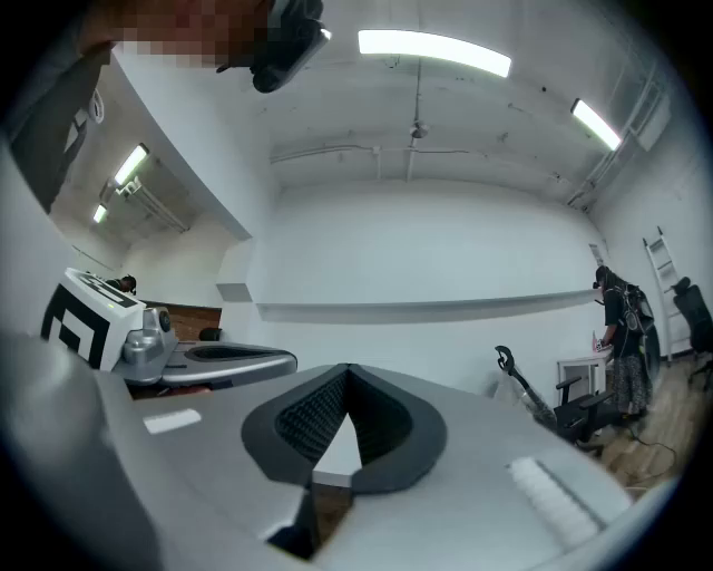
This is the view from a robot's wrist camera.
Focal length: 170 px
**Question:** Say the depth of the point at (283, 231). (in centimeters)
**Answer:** roughly 184.8 centimeters

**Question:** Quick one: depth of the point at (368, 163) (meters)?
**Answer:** roughly 1.814 meters

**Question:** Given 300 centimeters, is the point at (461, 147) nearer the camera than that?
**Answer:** yes

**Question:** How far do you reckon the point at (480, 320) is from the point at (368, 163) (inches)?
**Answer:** roughly 84.7 inches

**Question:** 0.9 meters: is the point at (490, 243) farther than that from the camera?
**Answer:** yes

